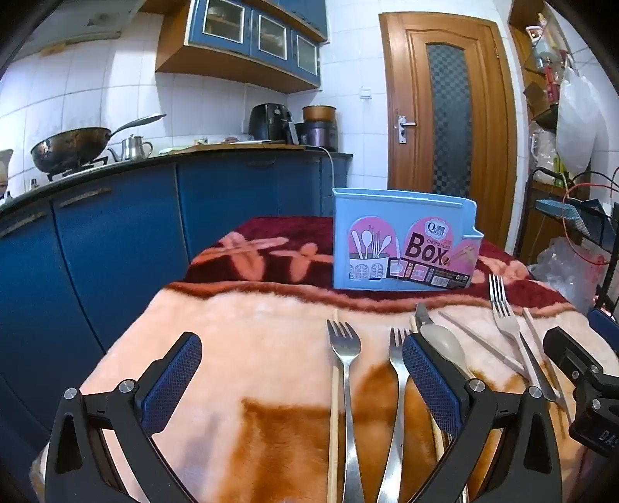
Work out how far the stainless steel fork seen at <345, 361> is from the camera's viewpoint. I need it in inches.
About 6.0 in.
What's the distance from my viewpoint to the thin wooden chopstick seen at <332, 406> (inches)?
Roughly 5.1 in.
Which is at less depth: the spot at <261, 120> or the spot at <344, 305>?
Closer: the spot at <344, 305>
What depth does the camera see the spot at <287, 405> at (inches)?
Maybe 5.2 in.
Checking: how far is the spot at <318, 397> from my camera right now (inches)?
5.5 in, roughly.
